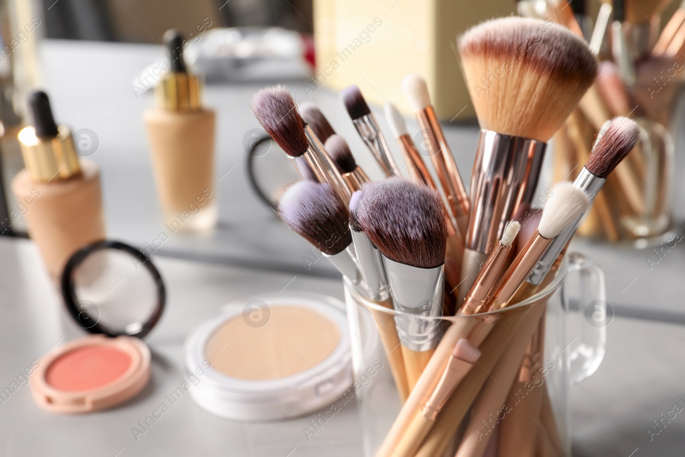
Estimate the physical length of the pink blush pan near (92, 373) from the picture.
Approximately 4.7 cm

